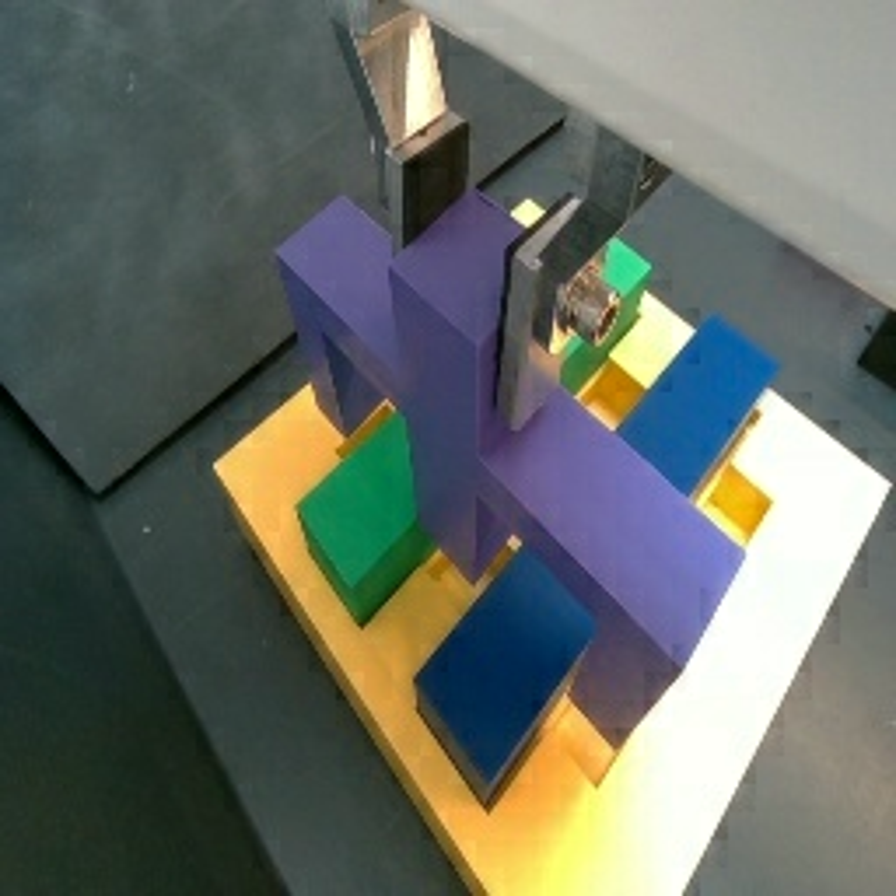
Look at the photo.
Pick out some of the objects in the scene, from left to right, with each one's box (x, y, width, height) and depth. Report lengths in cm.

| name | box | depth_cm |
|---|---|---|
| green block | [298, 413, 136, 213] | 21.9 |
| blue block | [416, 550, 179, 255] | 19.5 |
| green block | [560, 238, 91, 154] | 28.4 |
| blue block | [620, 318, 157, 176] | 24.5 |

